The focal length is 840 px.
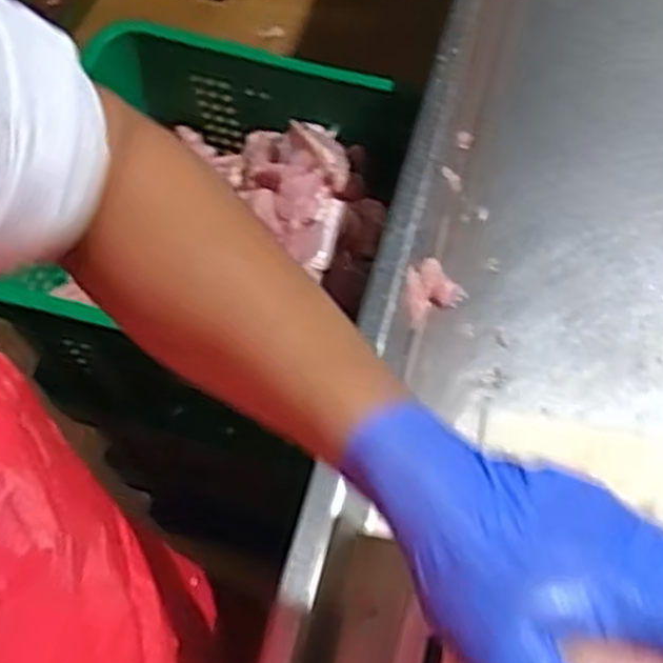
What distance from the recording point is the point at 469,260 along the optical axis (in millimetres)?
685

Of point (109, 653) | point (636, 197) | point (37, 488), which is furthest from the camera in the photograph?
point (636, 197)

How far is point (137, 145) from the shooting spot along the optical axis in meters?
0.397

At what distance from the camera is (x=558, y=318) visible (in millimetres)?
656

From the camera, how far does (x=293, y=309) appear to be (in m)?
0.376

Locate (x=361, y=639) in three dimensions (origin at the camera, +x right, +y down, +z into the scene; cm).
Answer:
(2.4, 20.3, 56.9)

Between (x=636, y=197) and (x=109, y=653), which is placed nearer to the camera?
(x=109, y=653)

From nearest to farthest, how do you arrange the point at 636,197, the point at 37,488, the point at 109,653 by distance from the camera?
the point at 37,488 → the point at 109,653 → the point at 636,197

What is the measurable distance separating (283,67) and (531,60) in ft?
0.885

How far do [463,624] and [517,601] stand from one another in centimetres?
2.2

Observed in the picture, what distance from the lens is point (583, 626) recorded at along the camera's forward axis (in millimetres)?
308

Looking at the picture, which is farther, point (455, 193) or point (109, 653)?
point (455, 193)

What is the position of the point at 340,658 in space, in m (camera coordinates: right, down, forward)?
(0.010, 0.215, 0.568)

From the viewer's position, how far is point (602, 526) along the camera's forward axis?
0.329m

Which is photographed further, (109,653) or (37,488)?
(109,653)

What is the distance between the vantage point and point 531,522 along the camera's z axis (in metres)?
0.326

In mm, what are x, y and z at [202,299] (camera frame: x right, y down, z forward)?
(-53, -14, 380)

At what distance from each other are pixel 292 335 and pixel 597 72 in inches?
21.18

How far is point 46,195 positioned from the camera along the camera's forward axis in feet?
1.121

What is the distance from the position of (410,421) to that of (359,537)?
265 mm

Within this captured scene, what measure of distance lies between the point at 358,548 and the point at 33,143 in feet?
1.199

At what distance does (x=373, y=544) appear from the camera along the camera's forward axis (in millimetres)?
588

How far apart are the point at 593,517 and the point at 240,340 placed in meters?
0.167
